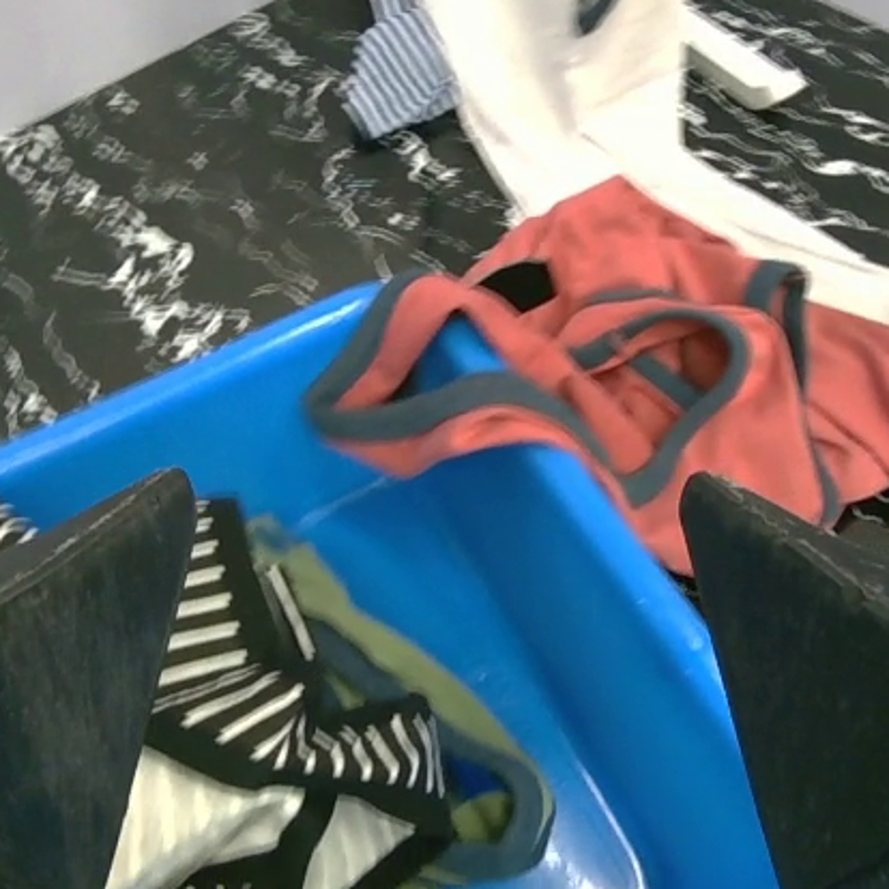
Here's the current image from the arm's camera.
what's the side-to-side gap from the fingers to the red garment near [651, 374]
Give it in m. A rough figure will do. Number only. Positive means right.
0.10
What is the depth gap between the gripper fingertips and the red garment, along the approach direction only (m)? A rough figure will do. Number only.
0.21
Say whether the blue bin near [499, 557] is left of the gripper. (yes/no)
no
